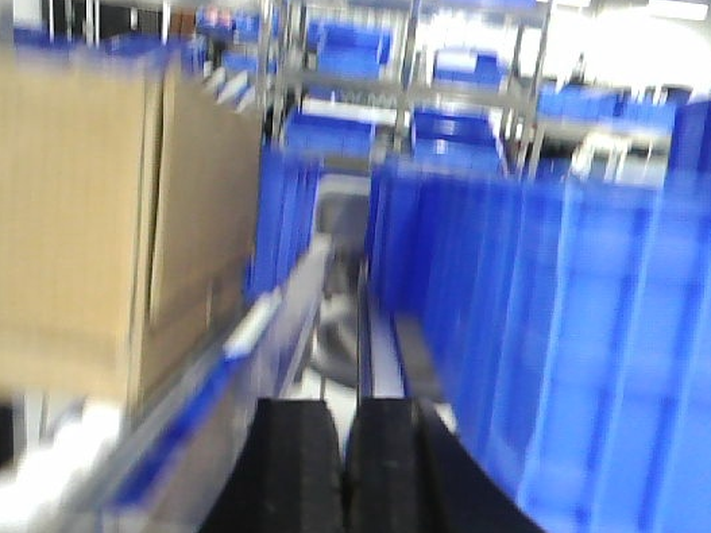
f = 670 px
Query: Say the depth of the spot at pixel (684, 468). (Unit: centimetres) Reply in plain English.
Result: The distance between the lens and the spot at pixel (684, 468) is 31.6 centimetres.
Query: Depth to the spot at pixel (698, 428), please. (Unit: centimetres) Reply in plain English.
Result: From the viewpoint of this photo, the spot at pixel (698, 428) is 31.2 centimetres away.
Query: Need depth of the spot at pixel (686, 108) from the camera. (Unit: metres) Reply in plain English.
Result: The spot at pixel (686, 108) appears at a camera distance of 0.928 metres.
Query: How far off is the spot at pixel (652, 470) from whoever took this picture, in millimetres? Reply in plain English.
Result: The camera sees the spot at pixel (652, 470) at a depth of 317 millimetres.
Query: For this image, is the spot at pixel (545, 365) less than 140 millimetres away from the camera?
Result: no
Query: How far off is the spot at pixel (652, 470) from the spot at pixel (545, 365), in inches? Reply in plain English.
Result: As the crow flies, the spot at pixel (545, 365) to the spot at pixel (652, 470) is 2.8 inches.
